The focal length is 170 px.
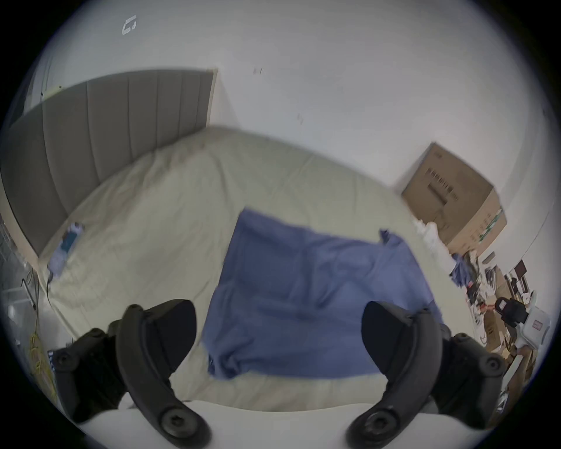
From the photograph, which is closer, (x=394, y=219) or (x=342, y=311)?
(x=342, y=311)

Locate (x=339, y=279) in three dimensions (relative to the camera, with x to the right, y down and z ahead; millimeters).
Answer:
(129, 119, 338)

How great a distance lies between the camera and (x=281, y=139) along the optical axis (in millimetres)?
978

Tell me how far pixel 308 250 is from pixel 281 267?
0.076 m

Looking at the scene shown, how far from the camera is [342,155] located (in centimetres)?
99.5

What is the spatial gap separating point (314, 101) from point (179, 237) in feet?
3.252

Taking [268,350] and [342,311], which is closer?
[268,350]

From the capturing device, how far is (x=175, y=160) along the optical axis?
0.500m

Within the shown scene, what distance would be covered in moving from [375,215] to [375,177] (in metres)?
0.601

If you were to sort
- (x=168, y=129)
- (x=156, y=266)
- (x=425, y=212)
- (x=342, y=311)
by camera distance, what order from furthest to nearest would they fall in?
(x=425, y=212), (x=168, y=129), (x=342, y=311), (x=156, y=266)

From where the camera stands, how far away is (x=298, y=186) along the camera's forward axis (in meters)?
0.582

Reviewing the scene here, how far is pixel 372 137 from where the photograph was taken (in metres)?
0.870

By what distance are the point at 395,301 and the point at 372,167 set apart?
0.965 m

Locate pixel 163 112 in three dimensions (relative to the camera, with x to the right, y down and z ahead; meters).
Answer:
(-0.496, -0.477, 0.479)

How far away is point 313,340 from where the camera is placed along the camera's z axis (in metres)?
0.239

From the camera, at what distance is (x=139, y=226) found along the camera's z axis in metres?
0.289

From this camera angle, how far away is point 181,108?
0.580 metres

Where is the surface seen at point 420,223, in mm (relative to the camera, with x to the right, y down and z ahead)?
(813, -10, 738)

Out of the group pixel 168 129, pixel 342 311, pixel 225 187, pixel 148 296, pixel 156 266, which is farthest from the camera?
pixel 168 129

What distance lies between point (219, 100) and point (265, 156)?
612 mm

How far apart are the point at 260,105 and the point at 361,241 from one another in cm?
94.9

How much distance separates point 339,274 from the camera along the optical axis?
34.6cm

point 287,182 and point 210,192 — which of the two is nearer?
point 210,192
